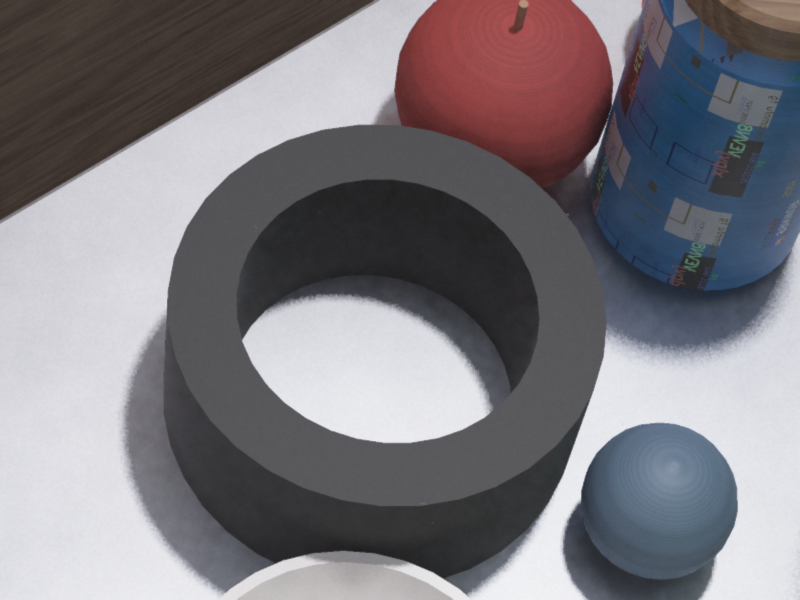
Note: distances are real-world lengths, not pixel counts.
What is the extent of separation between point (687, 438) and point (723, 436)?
0.046 meters

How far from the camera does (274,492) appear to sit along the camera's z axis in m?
0.608

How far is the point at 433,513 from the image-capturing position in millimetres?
605

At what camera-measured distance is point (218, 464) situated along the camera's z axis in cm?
61.9

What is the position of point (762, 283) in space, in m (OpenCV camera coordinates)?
(0.101, -0.005, 0.698)

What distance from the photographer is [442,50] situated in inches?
26.24

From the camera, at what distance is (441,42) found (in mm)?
668

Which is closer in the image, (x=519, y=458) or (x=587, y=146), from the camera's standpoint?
(x=519, y=458)

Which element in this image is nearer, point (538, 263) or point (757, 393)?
point (538, 263)

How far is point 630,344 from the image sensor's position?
68.4 centimetres

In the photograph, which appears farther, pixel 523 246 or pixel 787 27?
pixel 523 246

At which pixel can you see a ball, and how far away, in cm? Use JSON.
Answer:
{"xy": [659, 500], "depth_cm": 61.8}

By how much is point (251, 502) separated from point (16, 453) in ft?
0.227

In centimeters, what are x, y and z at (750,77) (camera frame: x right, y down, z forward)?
(8.4, -5.4, 60.5)

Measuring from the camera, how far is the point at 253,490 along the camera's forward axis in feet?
2.014

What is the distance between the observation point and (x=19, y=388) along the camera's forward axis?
2.158ft

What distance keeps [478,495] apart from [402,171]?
93mm

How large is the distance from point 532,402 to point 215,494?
8.4 cm
